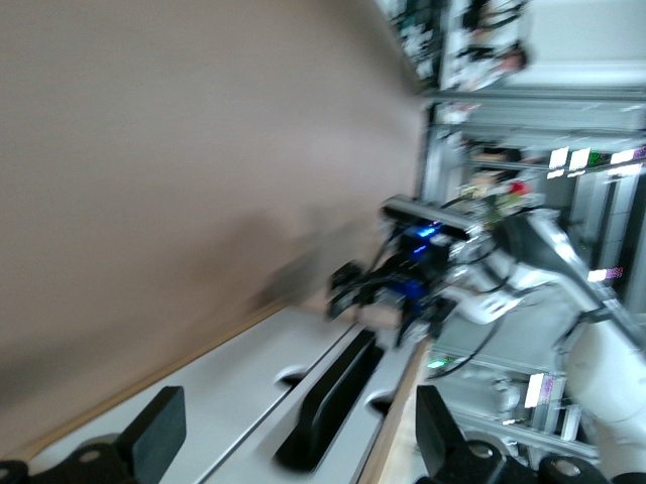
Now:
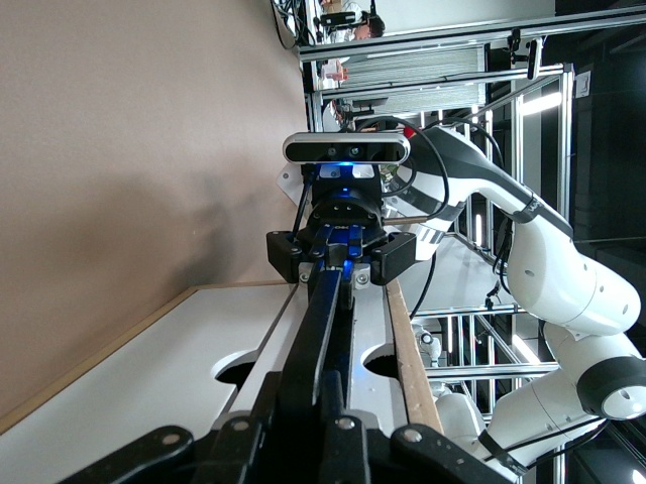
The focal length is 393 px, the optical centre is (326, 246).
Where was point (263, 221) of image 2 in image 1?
[353, 246]
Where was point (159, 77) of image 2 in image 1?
[296, 142]
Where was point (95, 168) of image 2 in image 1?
[241, 212]
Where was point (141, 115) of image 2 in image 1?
[277, 172]
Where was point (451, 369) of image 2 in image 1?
[507, 424]
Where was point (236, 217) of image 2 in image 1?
[330, 243]
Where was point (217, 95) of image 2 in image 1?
[337, 147]
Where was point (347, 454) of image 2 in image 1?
on the gripper
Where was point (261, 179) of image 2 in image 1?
[360, 211]
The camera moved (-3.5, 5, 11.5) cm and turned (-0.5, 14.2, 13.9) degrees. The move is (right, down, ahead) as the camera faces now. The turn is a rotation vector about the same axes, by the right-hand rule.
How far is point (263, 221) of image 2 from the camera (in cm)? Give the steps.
In image 1: (353, 246)
Lens distortion: small
Corrected for the turn = (353, 246) rotated by (0.5, -14.2, -13.9) degrees = (255, 248)
Parallax in y = 248 − 221 = 27 px
Pixels from centre = 248 − 246 = 2 px
Depth = (focal length × move down − pixels from centre × move ahead) / parallax = (393 × 5 − 2 × 11.5) / 27 = (1965 − 23) / 27 = 1942 / 27 = 71.9 cm
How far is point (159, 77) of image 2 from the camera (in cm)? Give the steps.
In image 1: (296, 142)
Lens distortion: small
Corrected for the turn = (296, 142) rotated by (0.5, -14.2, -13.9) degrees = (168, 155)
Parallax in y = 155 − 77 = 78 px
Pixels from centre = 155 − 246 = -91 px
Depth = (focal length × move down − pixels from centre × move ahead) / parallax = (393 × 5 − (-91) × 11.5) / 78 = (1965 − (-1046.5)) / 78 = 3011.5 / 78 = 38.6 cm
